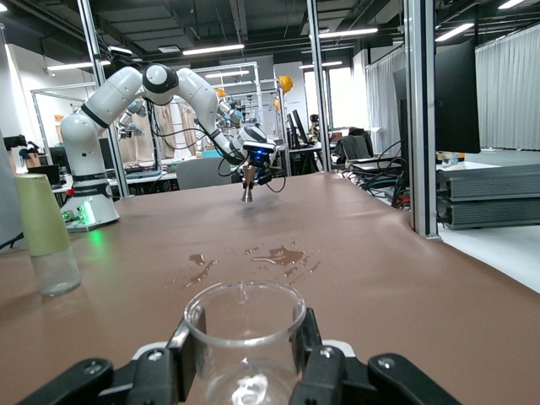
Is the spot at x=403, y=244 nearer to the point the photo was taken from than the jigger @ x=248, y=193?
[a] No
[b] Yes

b

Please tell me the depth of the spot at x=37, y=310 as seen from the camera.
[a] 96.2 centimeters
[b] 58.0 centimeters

b

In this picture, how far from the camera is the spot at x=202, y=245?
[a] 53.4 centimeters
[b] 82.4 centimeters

b

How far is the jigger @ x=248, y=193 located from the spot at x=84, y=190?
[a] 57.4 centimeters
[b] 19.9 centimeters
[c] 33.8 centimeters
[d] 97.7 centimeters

a

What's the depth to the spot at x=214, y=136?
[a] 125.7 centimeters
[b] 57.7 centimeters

a

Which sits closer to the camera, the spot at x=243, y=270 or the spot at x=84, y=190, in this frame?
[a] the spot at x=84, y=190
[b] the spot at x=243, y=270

b

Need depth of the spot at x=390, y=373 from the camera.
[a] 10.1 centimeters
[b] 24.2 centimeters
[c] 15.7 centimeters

a

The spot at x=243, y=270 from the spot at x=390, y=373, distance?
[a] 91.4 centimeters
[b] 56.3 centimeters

b

